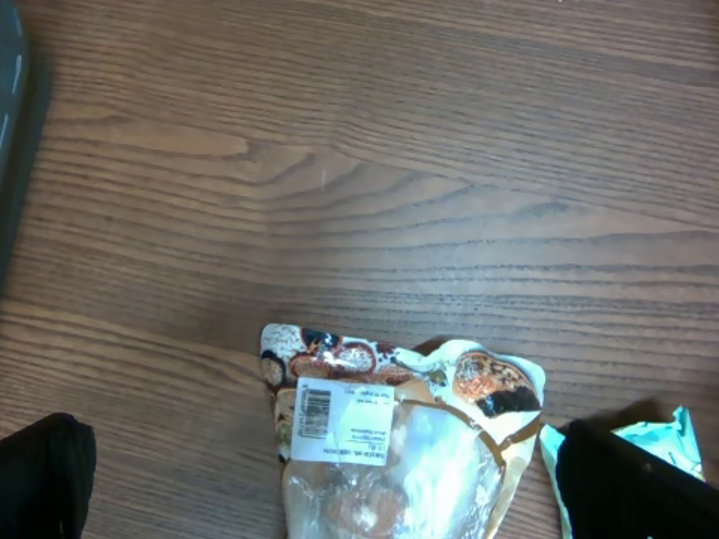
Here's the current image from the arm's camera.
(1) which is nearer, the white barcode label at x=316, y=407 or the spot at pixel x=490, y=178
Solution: The white barcode label at x=316, y=407 is the nearer one.
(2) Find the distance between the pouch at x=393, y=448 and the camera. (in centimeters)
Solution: The depth is 24.9 centimeters.
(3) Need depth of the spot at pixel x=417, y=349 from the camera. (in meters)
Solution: 0.275 meters, roughly.
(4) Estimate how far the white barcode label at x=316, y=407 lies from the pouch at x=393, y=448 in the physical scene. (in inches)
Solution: Around 1.8 inches, point to point.
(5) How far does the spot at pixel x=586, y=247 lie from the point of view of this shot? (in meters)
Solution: Somewhere near 0.282 meters.
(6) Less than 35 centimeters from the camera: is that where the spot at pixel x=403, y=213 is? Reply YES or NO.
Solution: YES
